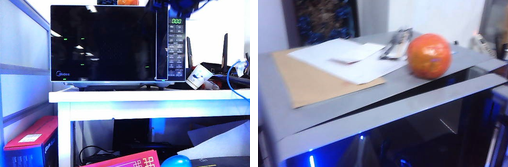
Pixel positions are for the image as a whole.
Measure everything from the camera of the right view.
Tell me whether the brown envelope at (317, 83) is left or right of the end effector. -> left
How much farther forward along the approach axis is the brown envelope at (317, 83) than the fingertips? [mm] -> 214 millimeters
